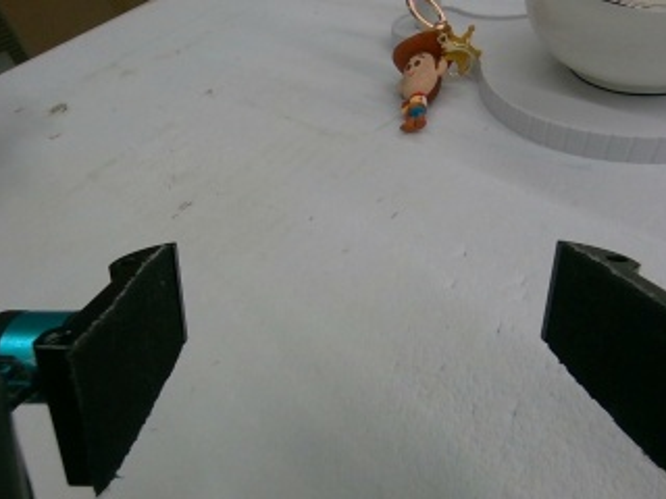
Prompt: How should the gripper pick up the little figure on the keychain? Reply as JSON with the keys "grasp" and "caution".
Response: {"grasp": "close the jaws gently around the figure's body", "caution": "avoid squeezing hard or snagging the attached ring and charm"}

Prompt: From where this photo was taken, how far away is the surface at [631, 240], in mm? Answer in a sentence.
Response: Relative to the camera, the surface at [631, 240] sits at a depth of 197 mm.

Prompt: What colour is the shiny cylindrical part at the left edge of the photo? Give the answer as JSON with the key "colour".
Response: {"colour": "teal"}

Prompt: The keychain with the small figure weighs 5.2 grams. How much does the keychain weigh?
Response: 5.2 grams

Prompt: How far from the camera would you say the surface at [533, 475] is, in mm? Answer in a sentence.
Response: From where the picture was taken, the surface at [533, 475] is about 143 mm away.

Prompt: Tell me which of the surface at [61, 263] and the surface at [594, 271] is more distant from the lens. Answer in a sentence.
Response: Of the surface at [61, 263] and the surface at [594, 271], the one with the larger depth is the surface at [61, 263].

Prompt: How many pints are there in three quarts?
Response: Six pints

Prompt: Checking: how far is the bowl at [644, 36] from my camera right now, in mm? Answer in a sentence.
Response: From the viewpoint of this photo, the bowl at [644, 36] is 202 mm away.

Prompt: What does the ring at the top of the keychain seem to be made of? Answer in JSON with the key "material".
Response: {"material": "metal"}

